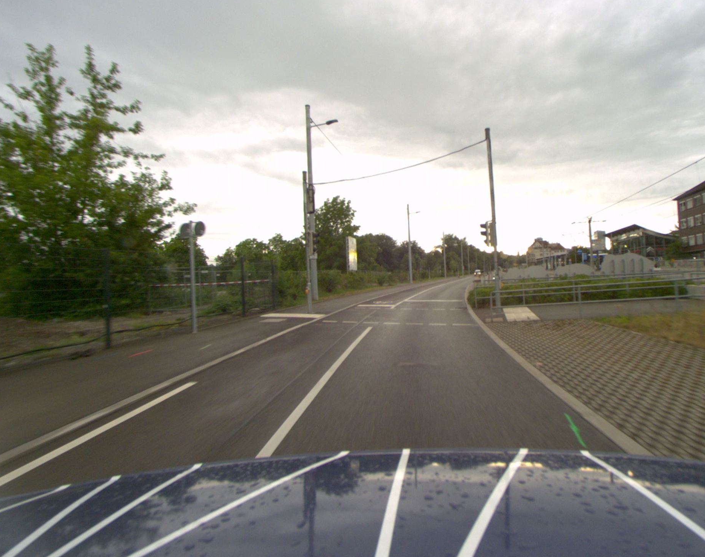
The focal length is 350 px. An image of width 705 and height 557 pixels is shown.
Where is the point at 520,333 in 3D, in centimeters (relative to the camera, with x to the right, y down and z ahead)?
(437, 141, 835)

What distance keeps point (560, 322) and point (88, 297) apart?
2006 cm

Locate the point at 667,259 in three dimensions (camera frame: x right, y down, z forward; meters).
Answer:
(68.74, -4.00, 65.38)

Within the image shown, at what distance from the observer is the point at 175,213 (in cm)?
1965

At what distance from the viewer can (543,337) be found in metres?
7.54

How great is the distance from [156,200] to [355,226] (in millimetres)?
51438

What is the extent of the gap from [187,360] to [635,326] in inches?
369

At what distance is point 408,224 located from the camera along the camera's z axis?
152 ft

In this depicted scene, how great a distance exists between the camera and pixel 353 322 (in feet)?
39.3

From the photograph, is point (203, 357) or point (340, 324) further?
point (340, 324)

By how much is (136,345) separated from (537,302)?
1302cm

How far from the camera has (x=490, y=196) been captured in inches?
448

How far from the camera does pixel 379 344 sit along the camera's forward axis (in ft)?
26.6

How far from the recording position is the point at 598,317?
363 inches

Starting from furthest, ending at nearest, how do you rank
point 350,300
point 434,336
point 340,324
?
point 350,300
point 340,324
point 434,336

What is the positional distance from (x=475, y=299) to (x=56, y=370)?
41.4ft

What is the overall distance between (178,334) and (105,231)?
27.8ft

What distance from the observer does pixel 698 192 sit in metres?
58.1

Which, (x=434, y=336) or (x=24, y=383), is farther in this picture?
(x=434, y=336)

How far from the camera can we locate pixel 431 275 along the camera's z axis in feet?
242

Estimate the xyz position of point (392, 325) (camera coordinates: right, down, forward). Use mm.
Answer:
(1368, 1481, 11028)

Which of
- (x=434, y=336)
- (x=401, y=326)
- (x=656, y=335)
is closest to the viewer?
(x=656, y=335)

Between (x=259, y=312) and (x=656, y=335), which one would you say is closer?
(x=656, y=335)
